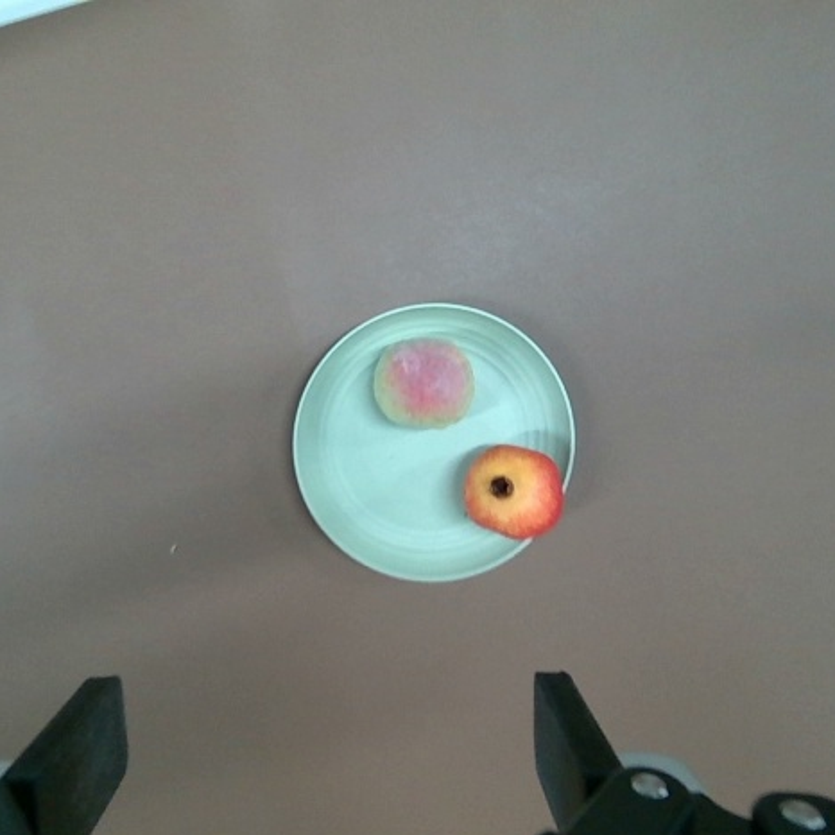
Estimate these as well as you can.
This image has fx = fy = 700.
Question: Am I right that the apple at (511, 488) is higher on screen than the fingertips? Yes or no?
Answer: Yes.

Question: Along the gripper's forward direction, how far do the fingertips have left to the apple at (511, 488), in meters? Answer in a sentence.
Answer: The axial distance from the jaws to the apple at (511, 488) is 0.351 meters.

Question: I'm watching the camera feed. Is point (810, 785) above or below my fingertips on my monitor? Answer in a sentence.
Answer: Point (810, 785) appears below the fingertips in the shot.

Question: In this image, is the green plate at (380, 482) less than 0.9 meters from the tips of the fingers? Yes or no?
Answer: Yes

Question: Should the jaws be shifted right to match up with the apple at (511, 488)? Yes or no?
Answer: Yes

